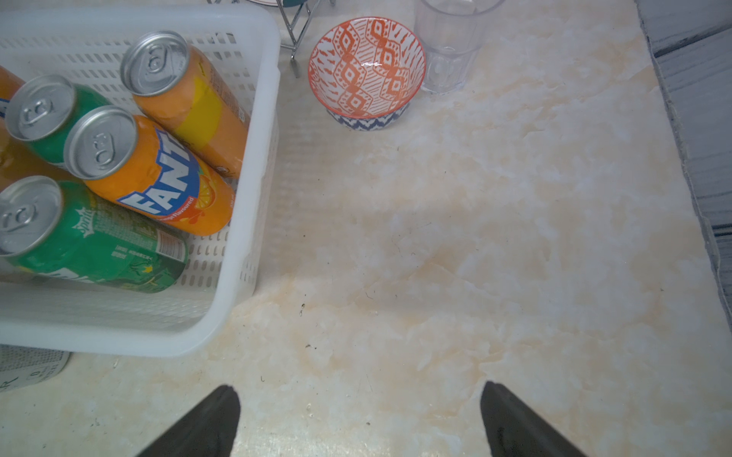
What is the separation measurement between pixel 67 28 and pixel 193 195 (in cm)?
20.9

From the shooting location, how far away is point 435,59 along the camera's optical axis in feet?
0.85

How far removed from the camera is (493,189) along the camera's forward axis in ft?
0.88

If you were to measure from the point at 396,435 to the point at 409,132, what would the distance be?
0.921 ft

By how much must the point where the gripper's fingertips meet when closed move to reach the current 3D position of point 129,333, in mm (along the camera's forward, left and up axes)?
(63, 145, -3)

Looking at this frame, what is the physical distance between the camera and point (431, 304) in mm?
245

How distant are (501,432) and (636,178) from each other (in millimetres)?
314

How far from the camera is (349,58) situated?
0.945 ft

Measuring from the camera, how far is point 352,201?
0.28 metres

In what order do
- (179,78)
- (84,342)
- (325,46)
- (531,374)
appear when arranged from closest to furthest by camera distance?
(84,342), (179,78), (531,374), (325,46)

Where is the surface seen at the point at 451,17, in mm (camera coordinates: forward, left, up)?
(219, -77, 177)

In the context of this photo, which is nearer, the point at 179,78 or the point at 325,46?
the point at 179,78

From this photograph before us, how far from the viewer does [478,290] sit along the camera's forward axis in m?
0.24

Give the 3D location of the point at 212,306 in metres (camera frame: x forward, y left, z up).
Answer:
(0.156, 0.091, -0.038)

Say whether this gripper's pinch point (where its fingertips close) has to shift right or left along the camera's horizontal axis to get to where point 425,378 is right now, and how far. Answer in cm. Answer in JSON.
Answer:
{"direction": "right", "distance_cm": 5.7}

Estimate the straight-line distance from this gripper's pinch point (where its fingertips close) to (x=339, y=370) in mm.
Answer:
158

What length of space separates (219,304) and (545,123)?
34.9cm

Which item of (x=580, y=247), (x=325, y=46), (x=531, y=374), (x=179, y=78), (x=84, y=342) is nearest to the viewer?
(x=84, y=342)

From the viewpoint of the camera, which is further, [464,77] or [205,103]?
[464,77]

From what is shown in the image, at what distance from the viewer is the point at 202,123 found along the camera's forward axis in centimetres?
20.7

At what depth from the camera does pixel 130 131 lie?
17.2 cm

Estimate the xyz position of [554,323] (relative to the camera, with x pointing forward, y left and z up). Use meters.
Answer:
(0.233, -0.176, -0.071)

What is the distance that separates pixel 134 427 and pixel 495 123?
1.525ft

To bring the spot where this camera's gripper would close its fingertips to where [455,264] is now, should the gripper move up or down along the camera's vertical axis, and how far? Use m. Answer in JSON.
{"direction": "up", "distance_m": 0.027}

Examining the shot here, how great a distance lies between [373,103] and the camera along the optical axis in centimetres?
29.5

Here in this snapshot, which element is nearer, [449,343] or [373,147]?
[449,343]

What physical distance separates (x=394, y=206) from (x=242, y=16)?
0.20 meters
